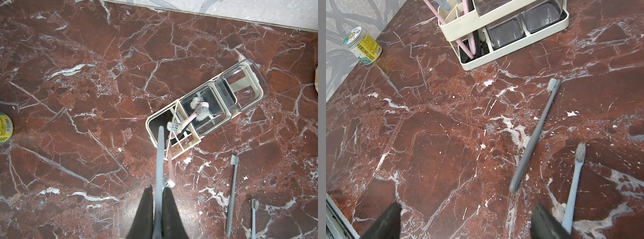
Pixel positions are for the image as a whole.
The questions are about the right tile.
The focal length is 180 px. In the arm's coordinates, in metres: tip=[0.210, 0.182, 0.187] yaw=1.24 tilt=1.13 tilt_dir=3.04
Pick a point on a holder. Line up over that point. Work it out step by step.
Holder: at (519, 1)
Going straight down, the gripper lands at: (524, 231)
Gap right in the image ≈ 0.059 m, ignoring height (the point only appears left of the landing spot because of the viewpoint)
Gap up in the image ≈ 0.298 m
Image right, in the arm's axes = (cos(yaw), sin(yaw)) = (cos(1.24), sin(1.24)) = (0.325, 0.946)
Image up, in the arm's axes = (-sin(yaw), cos(yaw)) = (-0.946, 0.325)
Move = gap right · image right + gap up · image up = 0.059 · (0.325, 0.946) + 0.298 · (-0.946, 0.325) = (-0.263, 0.153) m
Goal = tip + move = (0.210, 0.182) + (-0.263, 0.153) = (-0.053, 0.335) m
Length of the move = √((-0.263)² + 0.153²) = 0.304 m
Lined up before moving (within 0.02 m)? 0.304 ≥ 0.02, so no
